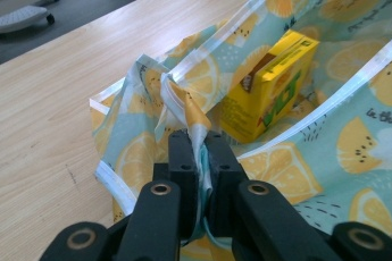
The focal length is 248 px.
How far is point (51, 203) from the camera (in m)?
0.253
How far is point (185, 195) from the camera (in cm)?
8.1
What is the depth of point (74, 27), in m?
1.608
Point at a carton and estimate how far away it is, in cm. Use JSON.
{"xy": [269, 86], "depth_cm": 17.9}
